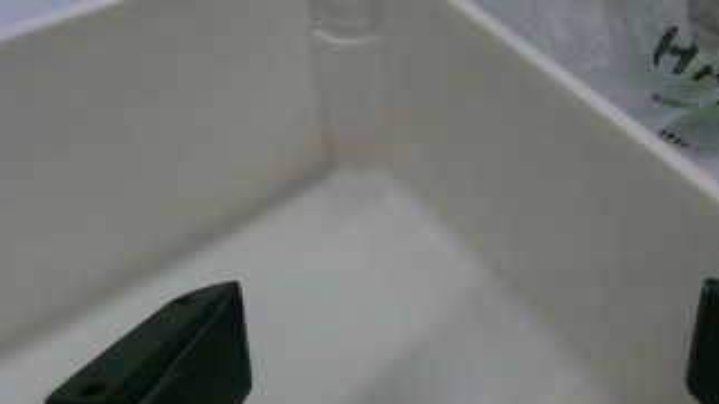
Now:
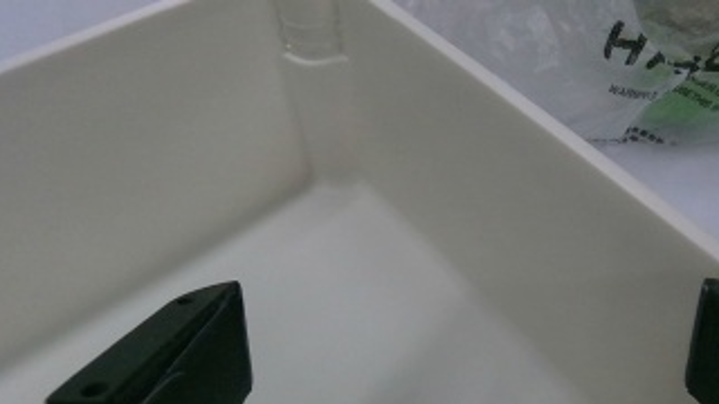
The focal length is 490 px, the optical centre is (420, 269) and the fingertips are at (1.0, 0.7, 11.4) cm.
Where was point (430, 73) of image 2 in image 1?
[475, 54]
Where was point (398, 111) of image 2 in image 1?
[434, 94]
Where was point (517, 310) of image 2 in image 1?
[537, 299]
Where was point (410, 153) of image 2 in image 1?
[441, 139]
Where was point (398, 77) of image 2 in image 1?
[438, 58]
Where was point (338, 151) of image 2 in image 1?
[361, 137]
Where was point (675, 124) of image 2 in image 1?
[704, 132]
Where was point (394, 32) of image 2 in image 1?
[438, 10]
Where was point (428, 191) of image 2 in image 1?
[456, 178]
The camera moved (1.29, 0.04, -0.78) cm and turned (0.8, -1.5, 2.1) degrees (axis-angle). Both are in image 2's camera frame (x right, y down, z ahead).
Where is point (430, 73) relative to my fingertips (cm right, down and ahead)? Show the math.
In image 1: (475, 54)
Lens distortion: small
Corrected for the turn = (475, 54) rotated by (-0.8, 1.5, -2.1) degrees = (480, 59)
Shift in x = 480 − 430 = 50 px
Pixels from centre = 480 − 420 = 60 px
Depth = (focal length × move right − pixels from centre × move ahead) ÷ shift = (490 × 1.29 − 60 × (-0.78)) ÷ 50 = (632.1 − (-46.8)) ÷ 50 = 678.9 ÷ 50 = 13.6 cm
Right of the camera = (x − centre x) × depth ÷ focal length = (430 − 420) × 13.6 ÷ 490 = 0.3 cm
Down from the camera = (y − centre y) × depth ÷ focal length = (73 − 269) × 13.6 ÷ 490 = -5.4 cm
Offset = (right, down, depth) − fingertips = (0.3, -5.4, 13.6) − (1.0, 0.7, 11.4) = (-0.7, -6.1, 2.2) cm
Between the fingers? no
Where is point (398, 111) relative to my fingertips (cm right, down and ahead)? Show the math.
In image 1: (434, 94)
Lens distortion: small
Corrected for the turn = (434, 94) rotated by (-0.8, 1.5, -2.1) degrees = (440, 101)
Shift in x = 440 − 398 = 42 px
Pixels from centre = 440 − 420 = 20 px
Depth = (focal length × move right − pixels from centre × move ahead) ÷ shift = (490 × 1.29 − 20 × (-0.78)) ÷ 42 = (632.1 − (-15.6)) ÷ 42 = 647.7 ÷ 42 = 15.4 cm
Right of the camera = (x − centre x) × depth ÷ focal length = (398 − 420) × 15.4 ÷ 490 = -0.7 cm
Down from the camera = (y − centre y) × depth ÷ focal length = (111 − 269) × 15.4 ÷ 490 = -5.0 cm
Offset = (right, down, depth) − fingertips = (-0.7, -5.0, 15.4) − (1.0, 0.7, 11.4) = (-1.7, -5.7, 4.0) cm
Between the fingers? no
